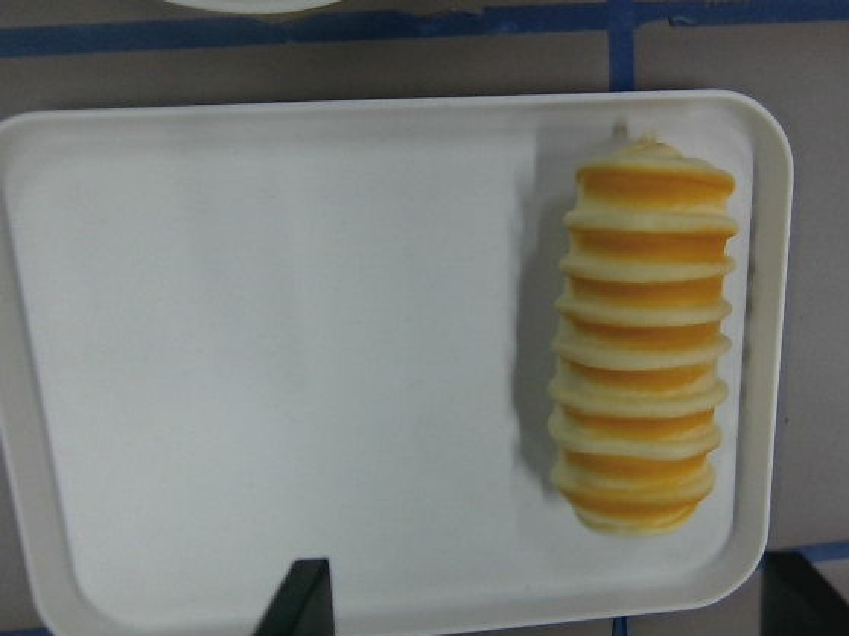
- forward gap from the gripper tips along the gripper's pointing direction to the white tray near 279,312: 123 millimeters.
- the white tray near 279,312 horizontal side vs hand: Left.
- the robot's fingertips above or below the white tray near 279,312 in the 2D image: Below.
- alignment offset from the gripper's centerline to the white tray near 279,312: Left by 95 millimeters, up by 46 millimeters.
